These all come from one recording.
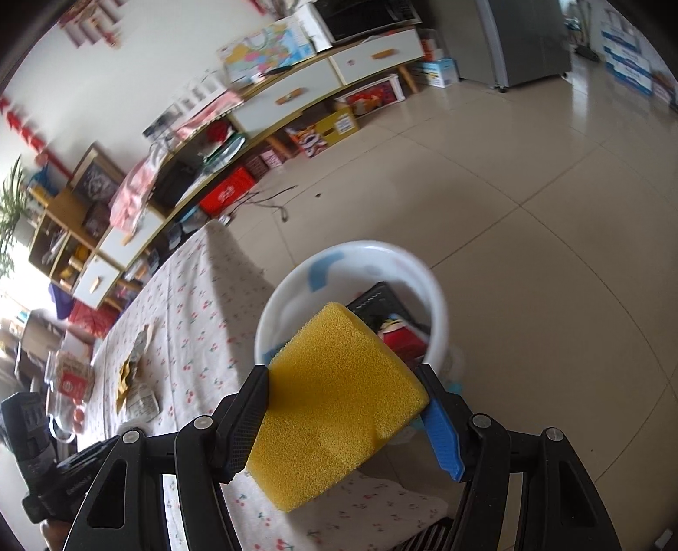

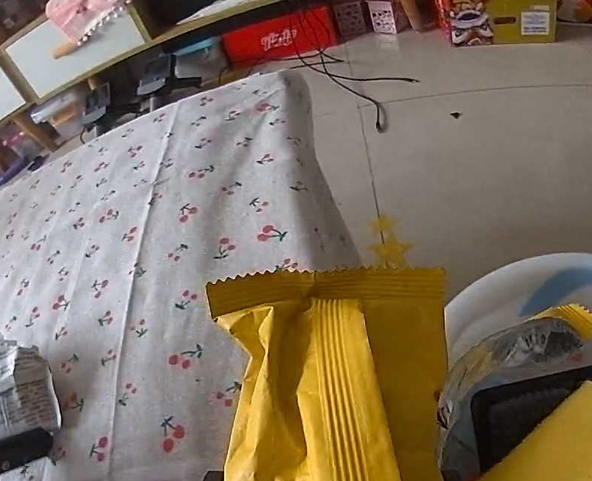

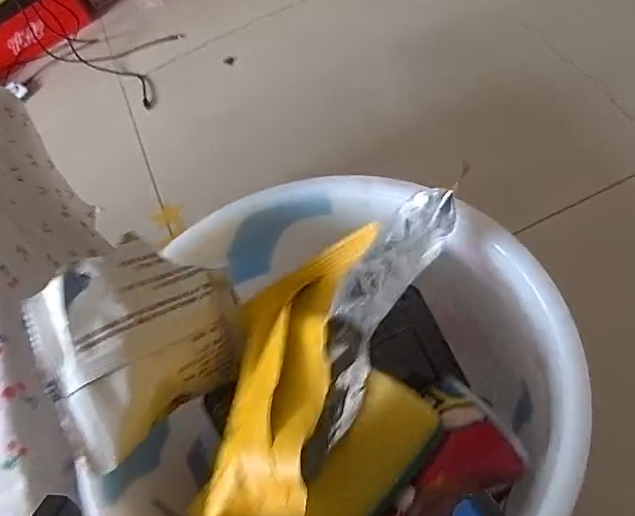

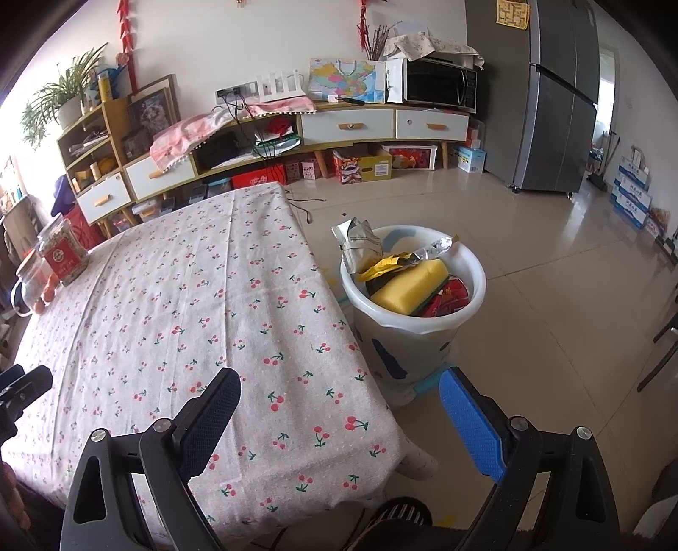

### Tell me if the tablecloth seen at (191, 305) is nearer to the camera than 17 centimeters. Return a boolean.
False

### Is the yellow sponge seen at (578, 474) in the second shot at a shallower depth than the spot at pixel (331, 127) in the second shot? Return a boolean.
True

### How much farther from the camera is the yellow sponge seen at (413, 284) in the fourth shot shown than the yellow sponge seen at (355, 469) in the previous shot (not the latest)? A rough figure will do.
13 centimeters

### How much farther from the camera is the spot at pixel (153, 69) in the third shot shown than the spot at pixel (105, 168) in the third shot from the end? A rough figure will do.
49 centimeters

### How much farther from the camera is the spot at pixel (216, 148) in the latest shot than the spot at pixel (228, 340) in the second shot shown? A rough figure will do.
82 centimeters

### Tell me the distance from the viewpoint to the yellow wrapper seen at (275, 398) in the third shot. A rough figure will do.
18 centimeters

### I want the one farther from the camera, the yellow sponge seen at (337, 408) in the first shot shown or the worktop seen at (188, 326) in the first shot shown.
The worktop

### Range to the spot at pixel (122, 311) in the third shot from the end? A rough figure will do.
27 centimeters

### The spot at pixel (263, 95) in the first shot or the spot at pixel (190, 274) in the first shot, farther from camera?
The spot at pixel (263, 95) in the first shot

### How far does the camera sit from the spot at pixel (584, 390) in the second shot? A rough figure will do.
18 centimeters

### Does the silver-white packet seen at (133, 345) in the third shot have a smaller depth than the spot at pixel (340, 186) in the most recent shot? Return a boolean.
True

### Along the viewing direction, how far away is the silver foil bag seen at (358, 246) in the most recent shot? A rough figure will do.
32 centimeters

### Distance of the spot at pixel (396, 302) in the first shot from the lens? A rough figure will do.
28 centimeters

